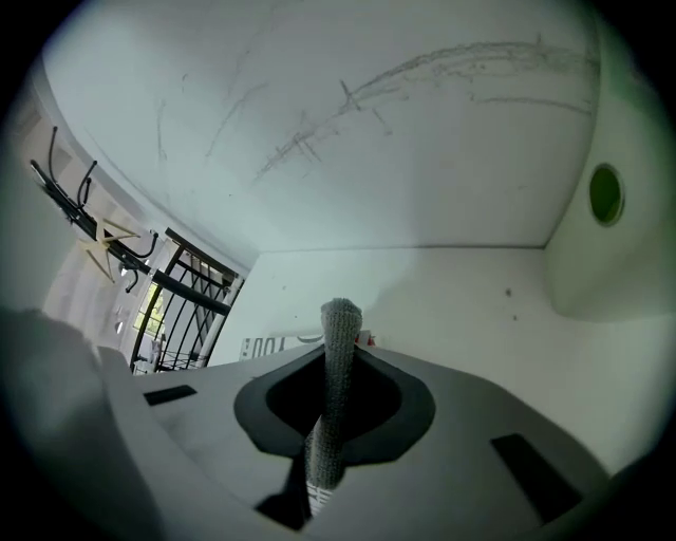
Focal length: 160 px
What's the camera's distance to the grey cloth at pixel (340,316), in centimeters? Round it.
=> It's 9 centimeters away.
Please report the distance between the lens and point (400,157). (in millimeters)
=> Point (400,157) sits about 87 millimeters away.
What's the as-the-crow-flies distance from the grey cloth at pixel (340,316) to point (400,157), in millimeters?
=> approx 105 millimeters
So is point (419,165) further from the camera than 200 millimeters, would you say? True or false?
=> False.
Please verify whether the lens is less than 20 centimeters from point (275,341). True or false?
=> True.
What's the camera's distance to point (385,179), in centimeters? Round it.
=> That's 11 centimeters.
